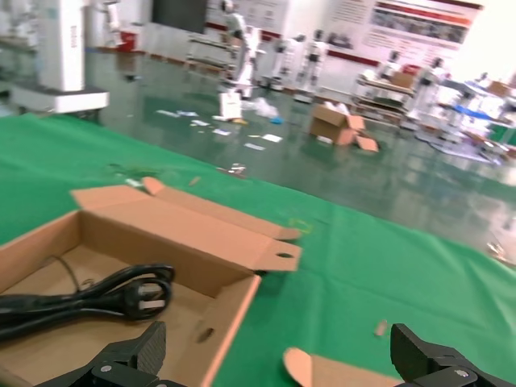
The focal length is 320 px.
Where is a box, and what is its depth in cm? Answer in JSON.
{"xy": [339, 126], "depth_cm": 397.5}
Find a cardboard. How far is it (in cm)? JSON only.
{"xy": [310, 370], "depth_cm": 32.0}
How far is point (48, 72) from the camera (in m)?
2.546
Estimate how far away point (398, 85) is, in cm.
527.0
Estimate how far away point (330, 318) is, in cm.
39.6
